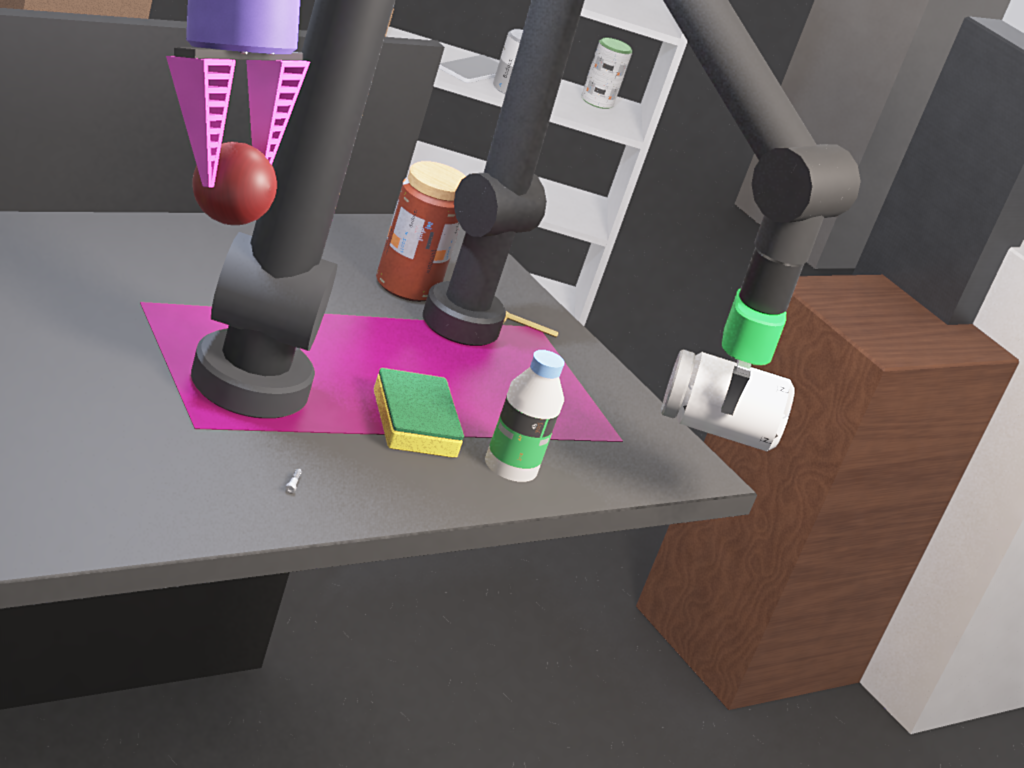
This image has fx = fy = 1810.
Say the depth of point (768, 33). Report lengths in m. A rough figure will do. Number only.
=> 6.8
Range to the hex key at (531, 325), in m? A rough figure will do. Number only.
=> 2.1
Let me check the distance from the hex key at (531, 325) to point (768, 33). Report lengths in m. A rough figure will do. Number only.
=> 5.0
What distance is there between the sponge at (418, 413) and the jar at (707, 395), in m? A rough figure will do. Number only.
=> 0.3
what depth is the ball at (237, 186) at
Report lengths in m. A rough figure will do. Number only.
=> 1.2
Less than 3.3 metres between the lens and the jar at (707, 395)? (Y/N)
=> Y
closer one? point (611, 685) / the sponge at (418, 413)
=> sponge at (418, 413)
